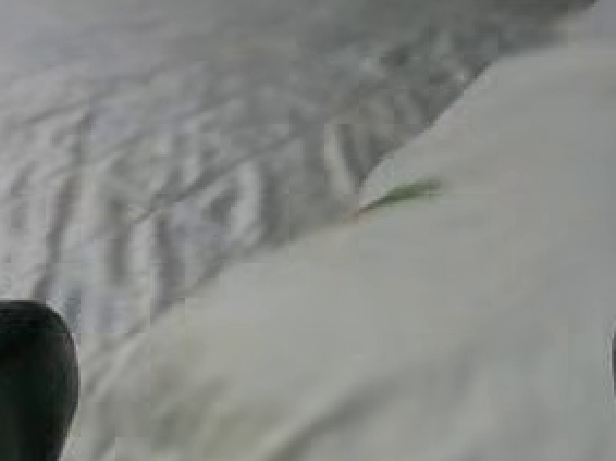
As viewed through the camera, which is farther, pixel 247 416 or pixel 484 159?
pixel 484 159

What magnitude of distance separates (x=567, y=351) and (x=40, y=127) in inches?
23.12

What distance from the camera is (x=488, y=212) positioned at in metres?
0.343

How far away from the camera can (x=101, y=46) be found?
0.907 metres

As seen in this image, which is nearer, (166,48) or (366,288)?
(366,288)

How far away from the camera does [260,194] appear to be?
0.657 metres

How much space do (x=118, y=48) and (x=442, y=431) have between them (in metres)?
0.706

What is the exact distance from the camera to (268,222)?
0.626m

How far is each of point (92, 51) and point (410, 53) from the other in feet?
1.029

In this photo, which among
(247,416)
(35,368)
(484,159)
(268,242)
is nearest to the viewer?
(35,368)

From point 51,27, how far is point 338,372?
758 mm

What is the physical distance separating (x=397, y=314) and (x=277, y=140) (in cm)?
43.0

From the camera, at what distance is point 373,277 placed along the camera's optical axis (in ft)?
1.091

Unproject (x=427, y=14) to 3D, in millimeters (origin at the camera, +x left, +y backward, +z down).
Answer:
(-124, -946, -224)

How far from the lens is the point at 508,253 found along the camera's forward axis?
12.55 inches

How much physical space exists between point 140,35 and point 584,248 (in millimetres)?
701

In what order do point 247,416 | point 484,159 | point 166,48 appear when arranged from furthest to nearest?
point 166,48, point 484,159, point 247,416

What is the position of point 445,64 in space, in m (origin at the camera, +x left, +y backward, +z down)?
(-0.127, -0.840, -0.153)

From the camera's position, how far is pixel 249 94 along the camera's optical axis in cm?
80.1

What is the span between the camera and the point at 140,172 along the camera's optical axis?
27.18 inches

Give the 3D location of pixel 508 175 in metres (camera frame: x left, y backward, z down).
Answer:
(-0.081, -0.364, -0.022)

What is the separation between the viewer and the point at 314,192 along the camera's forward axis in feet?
2.159

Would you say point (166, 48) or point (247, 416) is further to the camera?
point (166, 48)
